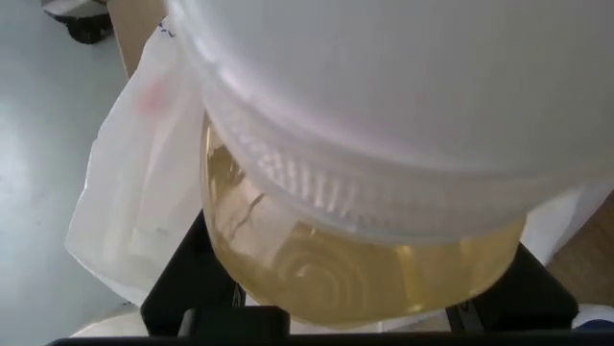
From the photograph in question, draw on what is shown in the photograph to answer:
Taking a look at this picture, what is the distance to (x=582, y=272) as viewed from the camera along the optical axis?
0.667 ft

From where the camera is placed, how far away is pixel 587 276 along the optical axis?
202 mm

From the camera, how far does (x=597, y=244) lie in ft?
0.683
